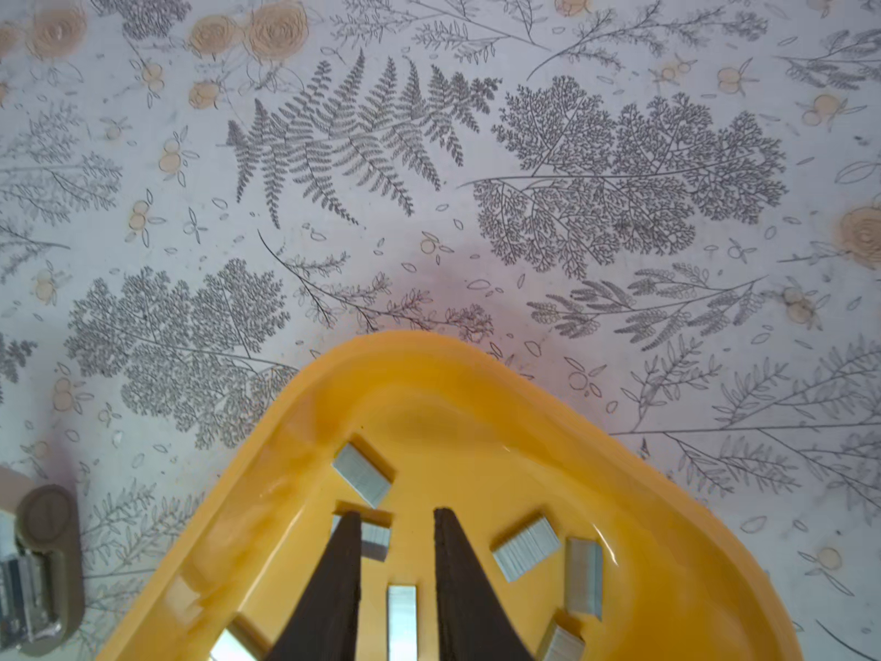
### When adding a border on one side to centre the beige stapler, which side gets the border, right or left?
left

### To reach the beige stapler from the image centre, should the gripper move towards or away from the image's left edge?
towards

